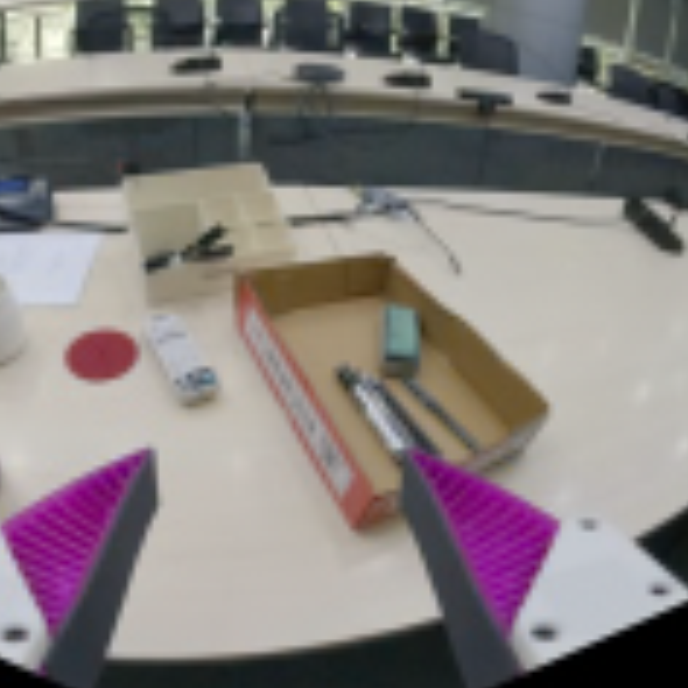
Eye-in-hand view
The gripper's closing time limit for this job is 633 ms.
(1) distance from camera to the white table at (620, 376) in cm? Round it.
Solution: Relative to the camera, the white table at (620, 376) sits at a depth of 67 centimeters.
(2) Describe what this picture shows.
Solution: Two gripper fingers with magenta ribbed pads reach toward a pale table holding an open cardboard box with pens and a greenish block in it, a beige tray, a white remote-like object and a red disc, with rows of dark chairs behind.
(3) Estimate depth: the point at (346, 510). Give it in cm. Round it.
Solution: The image puts the point at (346, 510) at a depth of 45 centimeters.
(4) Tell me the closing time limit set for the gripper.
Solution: 633 ms
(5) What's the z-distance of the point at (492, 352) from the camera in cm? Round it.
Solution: From the viewpoint of this photo, the point at (492, 352) is 58 centimeters away.
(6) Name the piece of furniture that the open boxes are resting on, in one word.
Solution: Table
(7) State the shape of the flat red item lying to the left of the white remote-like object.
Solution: The flat red item is round, like a disc.
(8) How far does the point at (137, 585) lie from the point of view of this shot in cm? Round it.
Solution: The distance between the lens and the point at (137, 585) is 37 centimeters.
